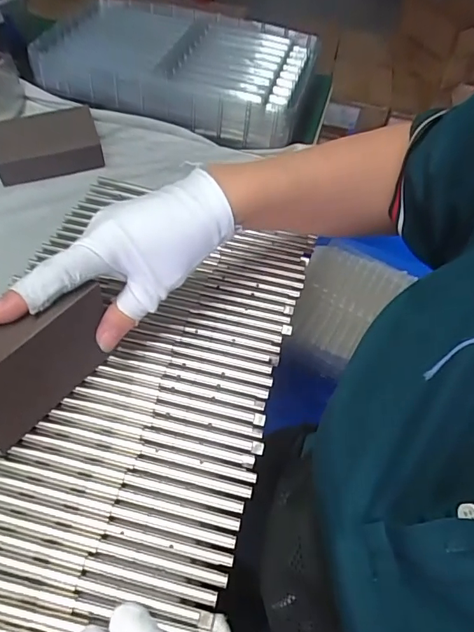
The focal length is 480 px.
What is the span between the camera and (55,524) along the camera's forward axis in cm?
25.8

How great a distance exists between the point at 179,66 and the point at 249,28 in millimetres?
128

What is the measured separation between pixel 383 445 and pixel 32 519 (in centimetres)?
19.5

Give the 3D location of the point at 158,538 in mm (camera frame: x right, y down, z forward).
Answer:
(-44, 125, 260)

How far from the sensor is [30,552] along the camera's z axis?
24.8 cm

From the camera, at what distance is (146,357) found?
13.23 inches

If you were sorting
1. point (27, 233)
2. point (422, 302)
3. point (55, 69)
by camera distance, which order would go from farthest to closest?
point (55, 69)
point (27, 233)
point (422, 302)

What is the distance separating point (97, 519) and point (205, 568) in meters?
0.066

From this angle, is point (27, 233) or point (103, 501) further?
point (27, 233)

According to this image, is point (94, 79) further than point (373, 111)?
No

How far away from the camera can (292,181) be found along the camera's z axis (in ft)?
1.086

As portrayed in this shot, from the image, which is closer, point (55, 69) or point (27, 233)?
point (27, 233)

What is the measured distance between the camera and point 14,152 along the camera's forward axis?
0.436 metres

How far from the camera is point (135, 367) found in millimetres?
329

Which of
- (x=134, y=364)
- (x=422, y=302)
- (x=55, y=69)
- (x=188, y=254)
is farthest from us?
(x=55, y=69)

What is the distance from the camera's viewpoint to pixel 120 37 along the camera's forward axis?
54.3 centimetres

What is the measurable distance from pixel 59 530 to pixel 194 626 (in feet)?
0.291

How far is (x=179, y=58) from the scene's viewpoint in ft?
1.683

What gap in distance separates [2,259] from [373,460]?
33.0 cm

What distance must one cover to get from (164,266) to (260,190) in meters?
0.084

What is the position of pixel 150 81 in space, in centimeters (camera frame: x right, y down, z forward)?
(-8.9, -23.9, 50.2)

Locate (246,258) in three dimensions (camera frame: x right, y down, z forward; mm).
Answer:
(8, -48, 409)

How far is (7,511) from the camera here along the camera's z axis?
260mm
